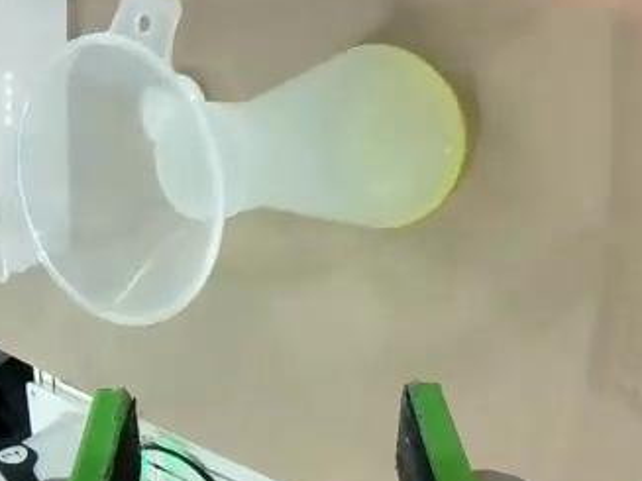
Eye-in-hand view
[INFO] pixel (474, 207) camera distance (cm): 39
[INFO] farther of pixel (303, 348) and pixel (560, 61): pixel (303, 348)
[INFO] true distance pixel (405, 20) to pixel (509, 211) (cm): 12
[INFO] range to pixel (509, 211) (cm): 38
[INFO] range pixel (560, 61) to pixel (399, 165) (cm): 10
